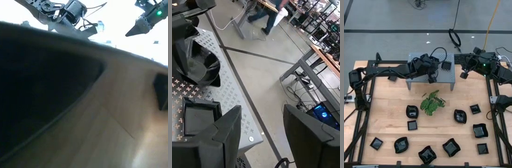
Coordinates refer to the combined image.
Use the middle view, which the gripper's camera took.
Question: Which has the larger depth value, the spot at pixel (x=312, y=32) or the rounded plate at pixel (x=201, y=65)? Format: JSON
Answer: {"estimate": "spot at pixel (x=312, y=32)"}

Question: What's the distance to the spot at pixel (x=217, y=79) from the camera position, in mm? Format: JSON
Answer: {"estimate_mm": 280}

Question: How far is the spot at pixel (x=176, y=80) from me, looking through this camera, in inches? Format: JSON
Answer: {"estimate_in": 9.8}

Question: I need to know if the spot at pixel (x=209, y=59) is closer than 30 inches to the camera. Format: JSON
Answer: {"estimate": true}

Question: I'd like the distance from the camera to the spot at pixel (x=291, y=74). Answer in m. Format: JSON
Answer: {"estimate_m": 3.085}

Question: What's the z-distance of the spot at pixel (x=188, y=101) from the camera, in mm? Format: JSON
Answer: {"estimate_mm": 229}

